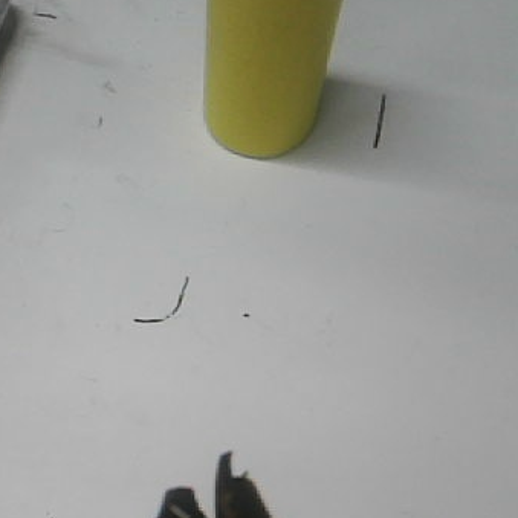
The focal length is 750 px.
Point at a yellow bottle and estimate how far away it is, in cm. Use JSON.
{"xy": [269, 35], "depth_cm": 32.5}
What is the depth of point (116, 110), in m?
0.43
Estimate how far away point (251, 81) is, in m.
0.35
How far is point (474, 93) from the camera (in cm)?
43.6
